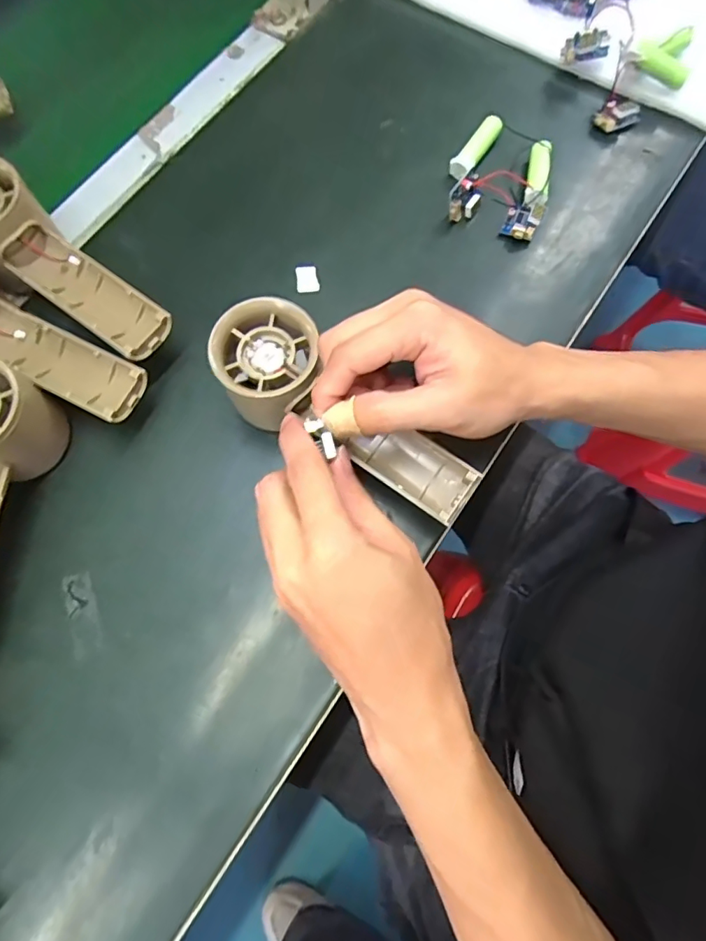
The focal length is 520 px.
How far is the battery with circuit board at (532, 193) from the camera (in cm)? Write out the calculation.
Edge pixels: (550, 141), (514, 240)
Real size ≈ 7.1 cm
Apparent size = √((550 − 514)² + (240 − 141)²) = 105 px
Distance from the camera = focal length × real size / apparent size = 520 × 7.1 / 105 = 35.2 cm
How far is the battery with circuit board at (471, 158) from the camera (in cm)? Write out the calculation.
Edge pixels: (488, 115), (454, 224)
Real size ≈ 7.8 cm
Apparent size = √((488 − 454)² + (224 − 115)²) = 114 px
Distance from the camera = focal length × real size / apparent size = 520 × 7.8 / 114 = 35.6 cm
